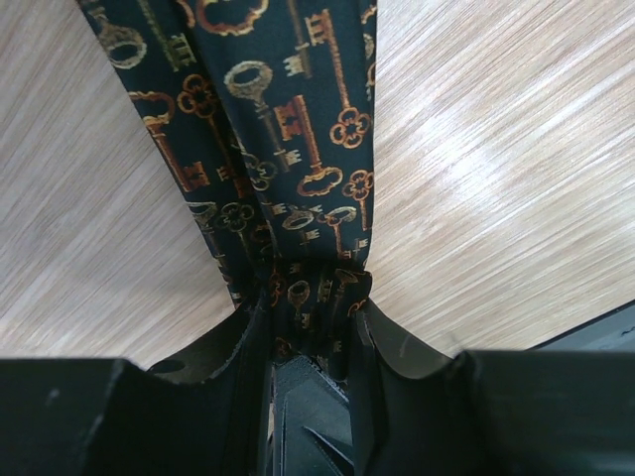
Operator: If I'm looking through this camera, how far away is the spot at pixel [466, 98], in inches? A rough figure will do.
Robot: 4 in.
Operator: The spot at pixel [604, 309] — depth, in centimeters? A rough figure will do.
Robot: 25 cm.
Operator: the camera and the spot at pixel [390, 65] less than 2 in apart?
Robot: Nope.
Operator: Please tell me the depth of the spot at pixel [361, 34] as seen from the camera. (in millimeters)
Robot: 78 mm.
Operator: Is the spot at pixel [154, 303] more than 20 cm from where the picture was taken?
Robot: Nope.
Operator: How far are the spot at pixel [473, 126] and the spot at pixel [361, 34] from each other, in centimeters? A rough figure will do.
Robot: 5 cm.
